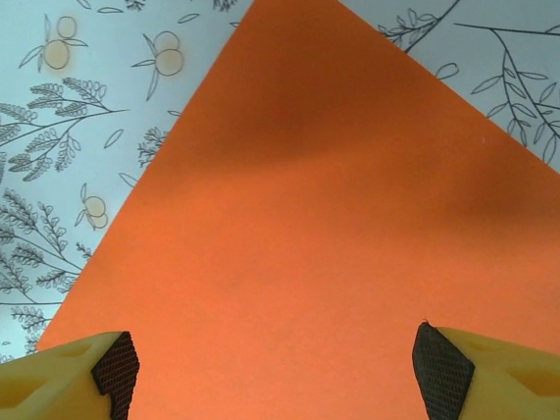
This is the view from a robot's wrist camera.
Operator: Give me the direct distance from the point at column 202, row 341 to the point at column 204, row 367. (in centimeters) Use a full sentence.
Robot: The point at column 202, row 341 and the point at column 204, row 367 sit about 1.2 centimetres from each other.
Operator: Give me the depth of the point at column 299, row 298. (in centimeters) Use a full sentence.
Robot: The camera's distance to the point at column 299, row 298 comes out to 14.3 centimetres.
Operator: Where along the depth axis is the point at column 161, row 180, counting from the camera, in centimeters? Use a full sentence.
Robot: From the lens, the point at column 161, row 180 is about 14.5 centimetres away.
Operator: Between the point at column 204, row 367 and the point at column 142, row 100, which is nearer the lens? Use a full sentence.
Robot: Measured from the camera, the closer of the point at column 142, row 100 and the point at column 204, row 367 is the point at column 142, row 100.
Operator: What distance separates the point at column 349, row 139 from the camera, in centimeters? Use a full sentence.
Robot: The distance between the lens and the point at column 349, row 139 is 12.6 centimetres.
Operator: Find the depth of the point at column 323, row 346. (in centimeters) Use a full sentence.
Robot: The point at column 323, row 346 has a depth from the camera of 14.6 centimetres.
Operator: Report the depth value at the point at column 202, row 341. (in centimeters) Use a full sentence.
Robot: The point at column 202, row 341 appears at a camera distance of 15.8 centimetres.
